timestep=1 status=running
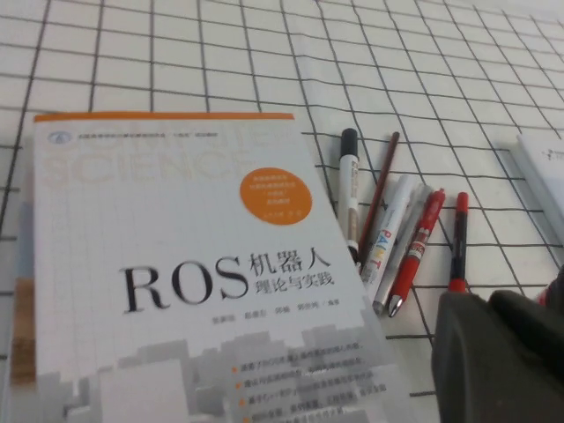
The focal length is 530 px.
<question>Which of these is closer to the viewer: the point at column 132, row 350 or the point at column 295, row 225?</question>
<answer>the point at column 132, row 350</answer>
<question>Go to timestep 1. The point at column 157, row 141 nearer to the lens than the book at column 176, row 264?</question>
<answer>no</answer>
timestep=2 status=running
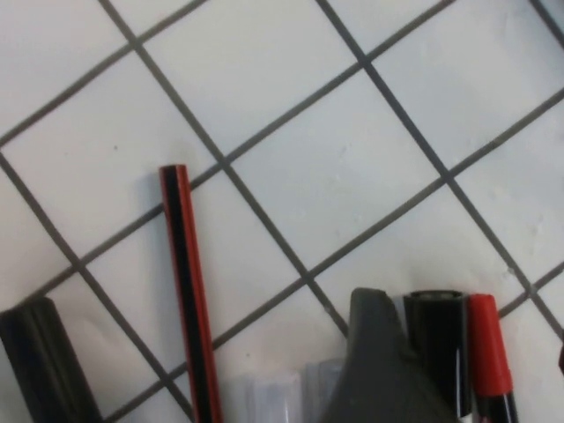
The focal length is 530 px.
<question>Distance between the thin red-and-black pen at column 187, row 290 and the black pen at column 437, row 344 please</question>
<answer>6.5 centimetres</answer>
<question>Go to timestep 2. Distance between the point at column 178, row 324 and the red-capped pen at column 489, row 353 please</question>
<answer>8.2 centimetres</answer>
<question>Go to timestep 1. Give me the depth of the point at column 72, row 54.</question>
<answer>46.6 centimetres</answer>
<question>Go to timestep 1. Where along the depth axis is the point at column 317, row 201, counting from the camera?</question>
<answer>36.7 centimetres</answer>
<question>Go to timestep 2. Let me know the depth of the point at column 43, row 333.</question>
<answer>13.4 centimetres</answer>
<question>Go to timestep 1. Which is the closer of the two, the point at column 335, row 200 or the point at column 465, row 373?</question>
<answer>the point at column 465, row 373</answer>
